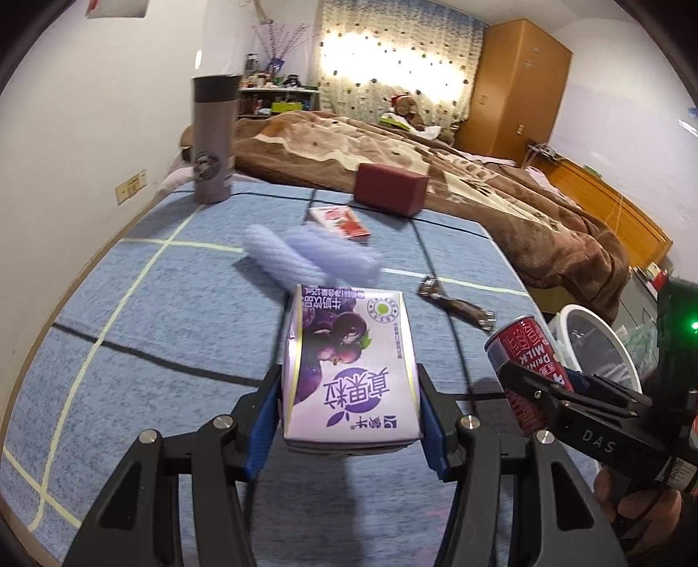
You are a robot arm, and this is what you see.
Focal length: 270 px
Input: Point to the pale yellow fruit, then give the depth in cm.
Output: Can't see any pale yellow fruit
Input: What distance is the purple milk carton from the camera at?
Output: Roughly 9.7 centimeters
